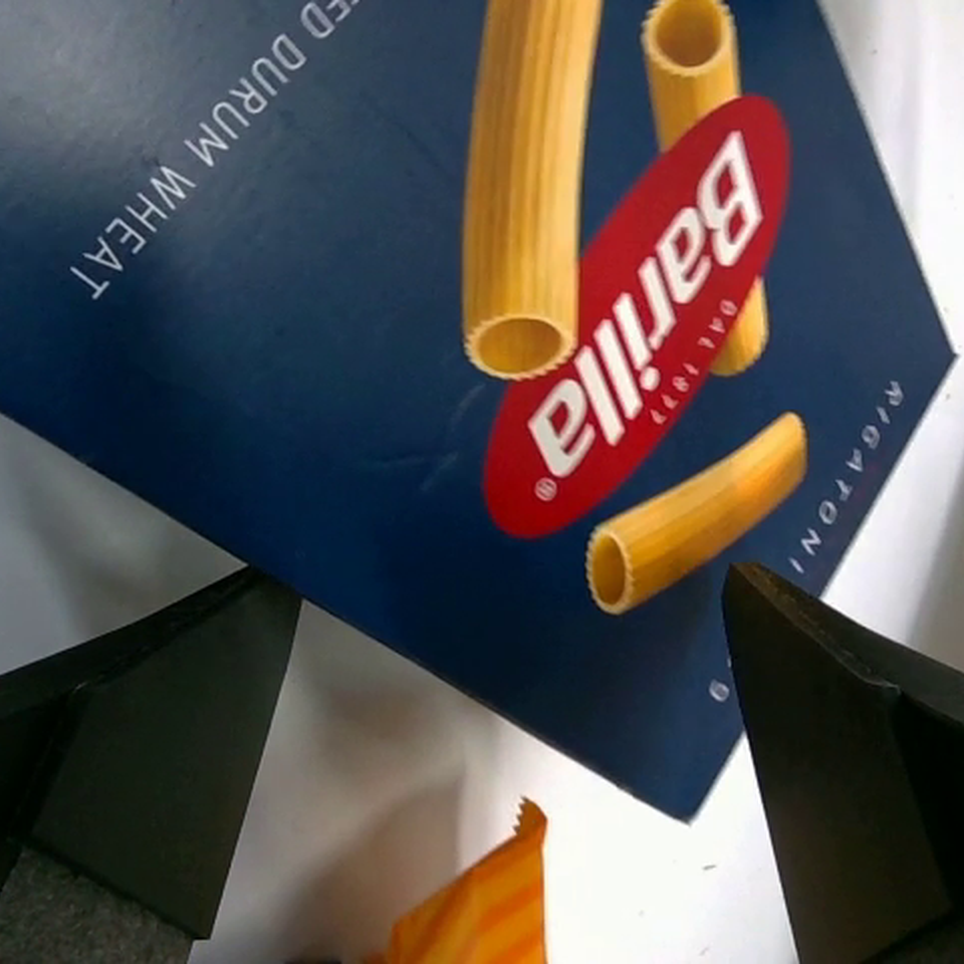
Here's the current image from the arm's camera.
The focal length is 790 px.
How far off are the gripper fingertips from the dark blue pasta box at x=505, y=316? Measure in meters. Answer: 0.053
